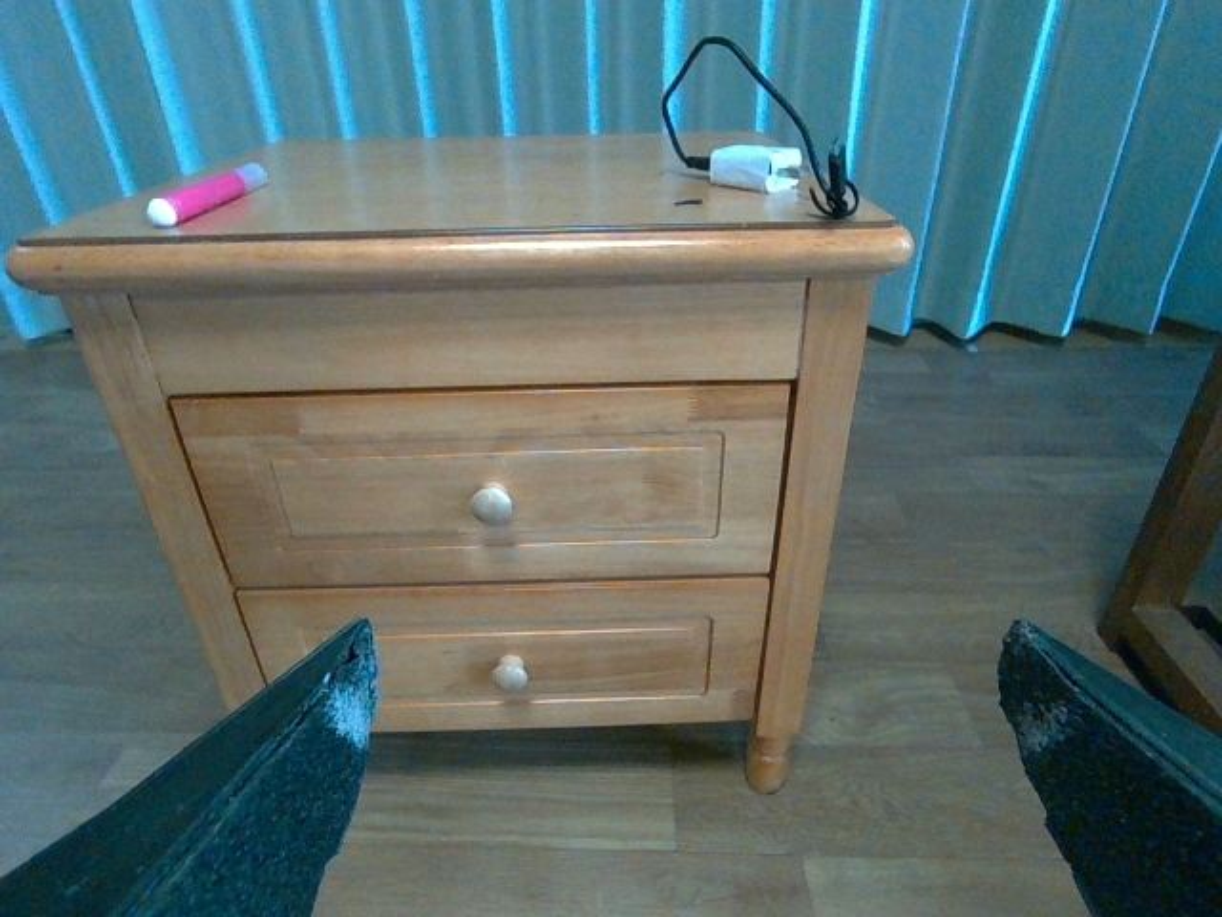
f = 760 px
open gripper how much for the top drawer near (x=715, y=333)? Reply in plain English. The top drawer near (x=715, y=333) has a width of 56 mm.
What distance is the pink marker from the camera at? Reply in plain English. From the viewpoint of this photo, the pink marker is 435 mm away.
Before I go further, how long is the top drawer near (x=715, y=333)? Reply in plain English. Based on the photo, the length of the top drawer near (x=715, y=333) is estimated at 371 mm.
